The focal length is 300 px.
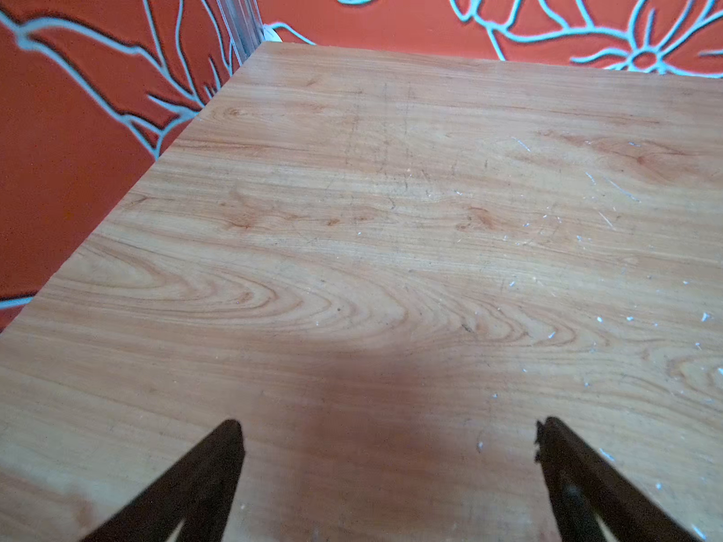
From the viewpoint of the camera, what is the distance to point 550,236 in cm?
21.0

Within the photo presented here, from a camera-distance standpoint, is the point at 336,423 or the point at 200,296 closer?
the point at 336,423

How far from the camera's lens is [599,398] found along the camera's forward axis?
0.154m

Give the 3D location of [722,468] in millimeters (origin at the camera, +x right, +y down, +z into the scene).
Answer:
(173, 89, 133)

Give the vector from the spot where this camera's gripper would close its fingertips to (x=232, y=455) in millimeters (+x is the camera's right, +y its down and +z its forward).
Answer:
(-46, 3, 0)

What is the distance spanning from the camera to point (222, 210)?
25.3 cm

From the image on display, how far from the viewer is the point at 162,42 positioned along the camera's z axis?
13.11 inches

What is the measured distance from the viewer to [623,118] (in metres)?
0.273

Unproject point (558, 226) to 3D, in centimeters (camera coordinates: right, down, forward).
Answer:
(14.8, -3.1, 21.4)

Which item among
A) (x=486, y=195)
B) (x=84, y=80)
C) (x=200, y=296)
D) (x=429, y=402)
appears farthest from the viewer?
(x=84, y=80)

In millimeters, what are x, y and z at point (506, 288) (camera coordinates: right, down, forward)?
(96, 11, 193)

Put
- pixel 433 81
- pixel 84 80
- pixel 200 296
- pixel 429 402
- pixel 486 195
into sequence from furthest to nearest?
pixel 433 81 > pixel 84 80 > pixel 486 195 > pixel 200 296 > pixel 429 402

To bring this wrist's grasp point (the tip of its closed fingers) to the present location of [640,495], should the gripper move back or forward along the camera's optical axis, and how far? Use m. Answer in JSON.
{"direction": "back", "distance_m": 0.034}

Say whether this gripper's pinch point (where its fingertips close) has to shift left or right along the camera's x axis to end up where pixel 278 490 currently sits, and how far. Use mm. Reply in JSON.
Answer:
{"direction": "left", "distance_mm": 47}

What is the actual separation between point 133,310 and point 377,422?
17.1 cm

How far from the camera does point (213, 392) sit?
17.9 centimetres

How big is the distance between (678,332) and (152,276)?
0.340 meters

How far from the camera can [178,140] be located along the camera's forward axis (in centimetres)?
30.7

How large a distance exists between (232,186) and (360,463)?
22.1 cm

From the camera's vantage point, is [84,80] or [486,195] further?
[84,80]

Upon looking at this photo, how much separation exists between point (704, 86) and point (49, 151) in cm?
62.6

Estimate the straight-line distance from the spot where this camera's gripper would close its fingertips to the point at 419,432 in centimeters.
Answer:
7.2

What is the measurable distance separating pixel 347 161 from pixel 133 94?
0.225 meters

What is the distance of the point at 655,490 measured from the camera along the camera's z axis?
132 mm

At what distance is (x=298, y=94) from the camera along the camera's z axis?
34.0 centimetres

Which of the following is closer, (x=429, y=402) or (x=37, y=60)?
(x=429, y=402)

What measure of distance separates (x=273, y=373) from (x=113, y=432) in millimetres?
83
